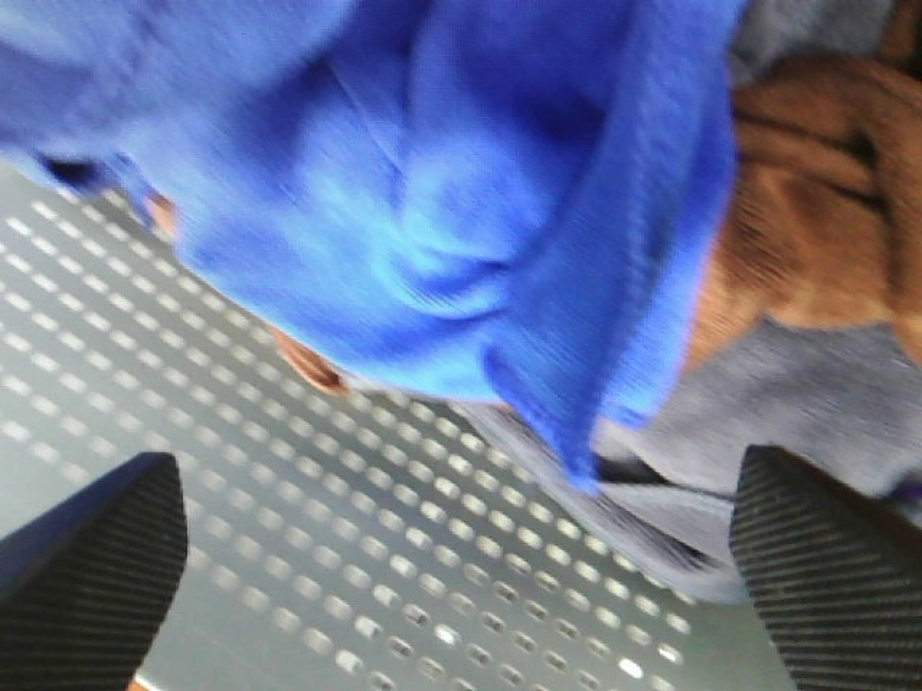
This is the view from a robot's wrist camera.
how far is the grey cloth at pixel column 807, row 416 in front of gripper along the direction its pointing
0.056m
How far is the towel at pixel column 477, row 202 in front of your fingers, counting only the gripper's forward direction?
0.068m
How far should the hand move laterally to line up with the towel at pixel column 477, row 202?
right: 0.006m
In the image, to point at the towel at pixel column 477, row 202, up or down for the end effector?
up
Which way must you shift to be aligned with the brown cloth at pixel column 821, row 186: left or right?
right
